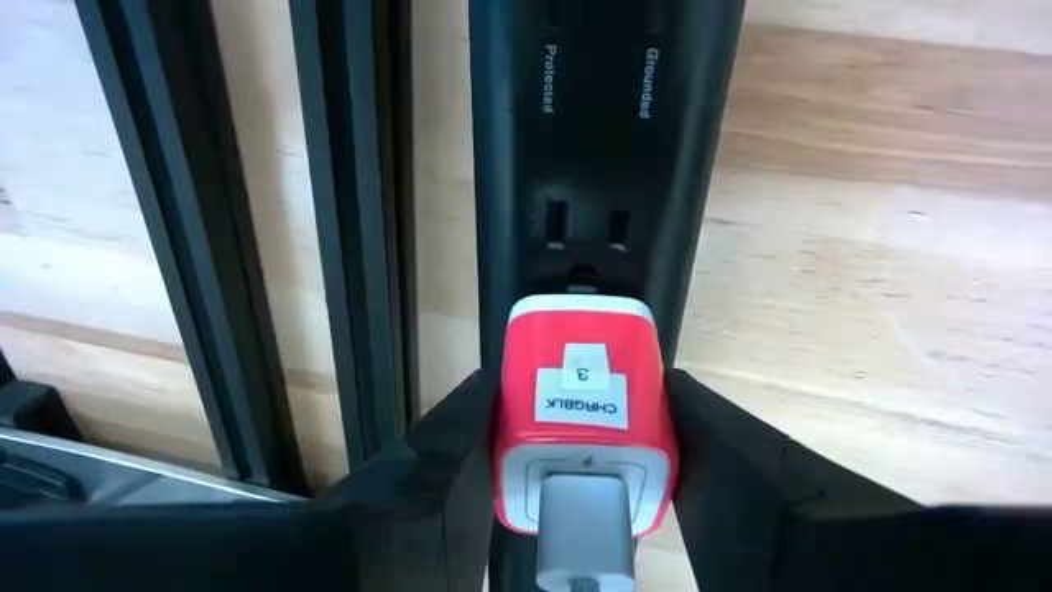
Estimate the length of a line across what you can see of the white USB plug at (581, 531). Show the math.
Actual size: about 1.3 cm
Edges: (539, 531), (630, 531)
Size in pixels = 630 - 539 = 91 px
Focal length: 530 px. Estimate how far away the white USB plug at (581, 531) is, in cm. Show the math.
Depth = focal length * actual size / size in pixels = 530 * 1.3 / 91 = 7.6 cm
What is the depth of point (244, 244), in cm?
16.7
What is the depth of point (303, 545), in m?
0.04
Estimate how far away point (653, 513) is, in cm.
8.8
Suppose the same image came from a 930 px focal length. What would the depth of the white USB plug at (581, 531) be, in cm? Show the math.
Depth = focal length * actual size / size in pixels = 930 * 1.3 / 91 = 13.3 cm
